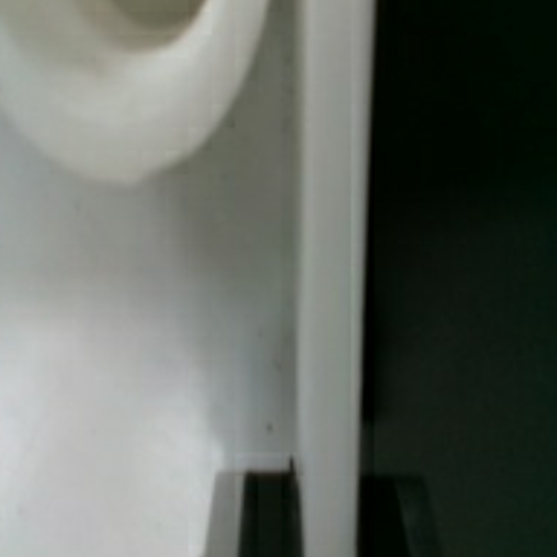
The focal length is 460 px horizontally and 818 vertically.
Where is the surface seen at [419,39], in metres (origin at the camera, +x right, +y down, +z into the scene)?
(0.020, -0.020, 0.066)

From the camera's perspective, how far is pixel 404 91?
2.66 inches

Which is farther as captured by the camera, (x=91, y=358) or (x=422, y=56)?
(x=91, y=358)

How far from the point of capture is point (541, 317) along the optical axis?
0.076 metres

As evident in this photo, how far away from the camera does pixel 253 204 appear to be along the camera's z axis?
8.3 centimetres

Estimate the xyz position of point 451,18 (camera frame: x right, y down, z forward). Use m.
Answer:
(0.025, -0.021, 0.065)

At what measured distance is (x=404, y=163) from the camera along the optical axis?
0.229 ft

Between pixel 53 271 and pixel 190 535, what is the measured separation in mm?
42

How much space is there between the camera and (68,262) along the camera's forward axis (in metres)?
0.084

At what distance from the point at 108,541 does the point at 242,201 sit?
0.169ft

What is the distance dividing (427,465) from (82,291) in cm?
6.5

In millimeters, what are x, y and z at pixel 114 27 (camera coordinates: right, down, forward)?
(-25, -21, 69)

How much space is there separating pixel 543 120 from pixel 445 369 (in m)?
0.027

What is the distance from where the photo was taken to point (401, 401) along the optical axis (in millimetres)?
78

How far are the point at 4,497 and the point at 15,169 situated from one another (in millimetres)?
40

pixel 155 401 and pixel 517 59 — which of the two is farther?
pixel 155 401

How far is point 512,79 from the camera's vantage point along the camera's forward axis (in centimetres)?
6.7

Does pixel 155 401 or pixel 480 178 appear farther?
pixel 155 401

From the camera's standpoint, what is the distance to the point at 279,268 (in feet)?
0.284

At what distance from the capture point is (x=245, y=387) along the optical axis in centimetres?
9.2
